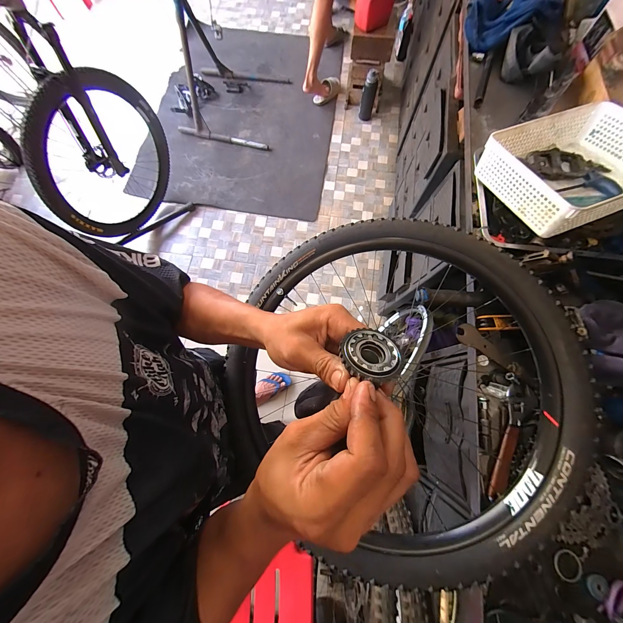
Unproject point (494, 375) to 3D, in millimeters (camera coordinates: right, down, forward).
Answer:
(399, 140, 576)

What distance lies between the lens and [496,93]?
79.7 cm

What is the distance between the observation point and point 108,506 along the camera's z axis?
193 millimetres

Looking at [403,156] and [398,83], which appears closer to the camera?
[403,156]

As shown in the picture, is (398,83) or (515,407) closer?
(515,407)

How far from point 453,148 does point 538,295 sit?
63.7cm

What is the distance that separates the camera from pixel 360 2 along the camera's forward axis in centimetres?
145.5

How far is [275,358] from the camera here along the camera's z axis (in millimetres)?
259

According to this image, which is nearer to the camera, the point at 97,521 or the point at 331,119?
the point at 97,521

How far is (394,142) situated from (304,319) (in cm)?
199.8

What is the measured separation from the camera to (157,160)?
1.528 meters

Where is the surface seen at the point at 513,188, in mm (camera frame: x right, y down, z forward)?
(414, -252, 540)

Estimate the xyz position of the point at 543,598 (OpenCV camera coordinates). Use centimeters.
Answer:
(41.7, 51.5, 47.4)

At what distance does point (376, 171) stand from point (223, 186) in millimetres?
1008

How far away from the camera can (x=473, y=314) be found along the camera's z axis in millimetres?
593

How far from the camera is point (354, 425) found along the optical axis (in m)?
0.159

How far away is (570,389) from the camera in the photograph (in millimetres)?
461

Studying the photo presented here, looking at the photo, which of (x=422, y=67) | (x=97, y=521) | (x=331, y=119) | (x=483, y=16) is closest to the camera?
(x=97, y=521)

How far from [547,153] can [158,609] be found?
1006mm

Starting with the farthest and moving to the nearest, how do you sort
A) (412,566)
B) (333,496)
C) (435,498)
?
(435,498) → (412,566) → (333,496)

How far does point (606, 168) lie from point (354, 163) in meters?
1.390

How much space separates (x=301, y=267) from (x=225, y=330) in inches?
14.30

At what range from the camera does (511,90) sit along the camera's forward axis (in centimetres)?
79.1
